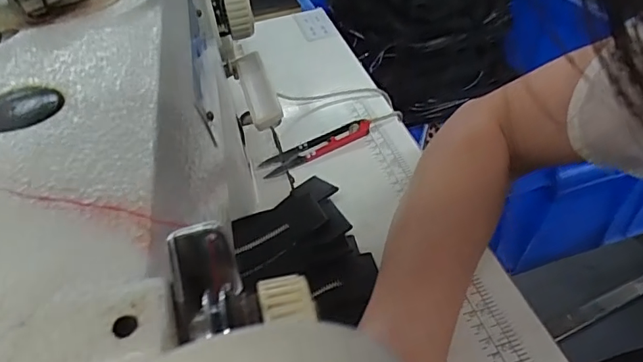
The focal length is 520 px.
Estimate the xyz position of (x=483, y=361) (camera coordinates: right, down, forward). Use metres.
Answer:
(0.093, 0.103, 0.296)

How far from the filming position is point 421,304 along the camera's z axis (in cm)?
27.5

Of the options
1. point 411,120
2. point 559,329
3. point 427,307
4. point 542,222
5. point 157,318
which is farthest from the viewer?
point 559,329

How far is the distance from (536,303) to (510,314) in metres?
0.90

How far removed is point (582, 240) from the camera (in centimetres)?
62.7

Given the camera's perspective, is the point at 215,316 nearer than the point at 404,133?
Yes

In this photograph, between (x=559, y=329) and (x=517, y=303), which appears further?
(x=559, y=329)

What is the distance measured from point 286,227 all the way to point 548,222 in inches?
12.98

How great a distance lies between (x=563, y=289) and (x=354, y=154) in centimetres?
88.9

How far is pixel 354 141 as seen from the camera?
45.5 centimetres

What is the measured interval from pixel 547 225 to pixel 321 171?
278 millimetres

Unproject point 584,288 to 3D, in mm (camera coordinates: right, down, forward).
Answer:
(573, 235, 1129)

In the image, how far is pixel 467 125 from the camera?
35.3 centimetres

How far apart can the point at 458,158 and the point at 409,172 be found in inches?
3.65

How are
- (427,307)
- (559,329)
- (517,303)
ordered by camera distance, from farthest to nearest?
(559,329) → (517,303) → (427,307)

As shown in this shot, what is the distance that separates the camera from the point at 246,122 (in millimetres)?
507

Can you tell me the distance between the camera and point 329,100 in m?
0.51

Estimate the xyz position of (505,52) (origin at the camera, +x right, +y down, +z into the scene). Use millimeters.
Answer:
(302, -211, 849)

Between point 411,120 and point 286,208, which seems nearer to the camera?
point 286,208

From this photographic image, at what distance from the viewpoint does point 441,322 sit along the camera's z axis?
0.28 metres

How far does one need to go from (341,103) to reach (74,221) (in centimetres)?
42.3

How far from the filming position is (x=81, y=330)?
7.8 cm

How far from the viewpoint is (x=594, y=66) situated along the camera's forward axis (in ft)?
0.96
